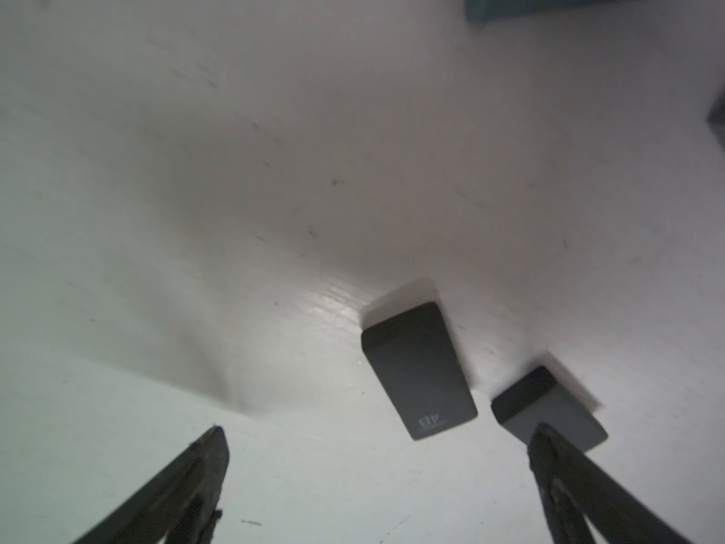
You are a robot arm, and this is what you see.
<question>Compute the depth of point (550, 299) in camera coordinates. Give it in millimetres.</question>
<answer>95 millimetres</answer>
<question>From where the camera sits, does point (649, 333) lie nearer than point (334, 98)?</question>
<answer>no</answer>
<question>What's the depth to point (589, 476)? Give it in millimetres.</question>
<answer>69 millimetres</answer>
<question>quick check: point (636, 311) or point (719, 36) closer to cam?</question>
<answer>point (719, 36)</answer>
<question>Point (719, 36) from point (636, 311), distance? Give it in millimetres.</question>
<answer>73 millimetres</answer>
